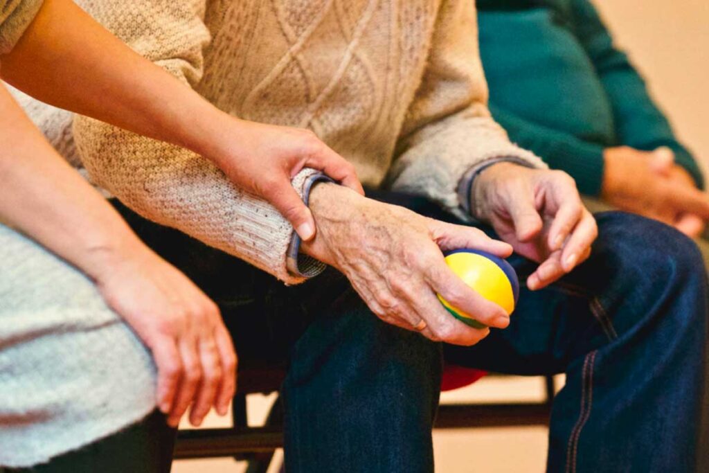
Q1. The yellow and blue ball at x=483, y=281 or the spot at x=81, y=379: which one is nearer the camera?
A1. the spot at x=81, y=379

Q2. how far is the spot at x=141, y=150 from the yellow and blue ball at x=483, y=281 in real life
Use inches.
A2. 11.0 in

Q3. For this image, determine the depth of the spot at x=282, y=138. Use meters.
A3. 0.869 m

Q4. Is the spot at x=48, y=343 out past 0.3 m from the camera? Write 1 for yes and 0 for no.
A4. 1

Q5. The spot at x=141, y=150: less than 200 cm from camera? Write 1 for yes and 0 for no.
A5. 1

